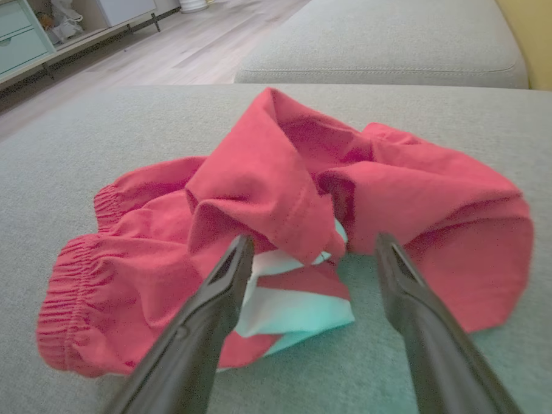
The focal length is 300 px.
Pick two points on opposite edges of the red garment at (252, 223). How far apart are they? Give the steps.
Actual size ≈ 22.3 cm
Opposite edges: (65, 246), (520, 191)
Size in the image = √((520 - 65)² + (246 - 191)²) = 458 px
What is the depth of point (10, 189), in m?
0.308
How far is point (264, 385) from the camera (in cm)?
15.1
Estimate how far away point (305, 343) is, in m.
0.161
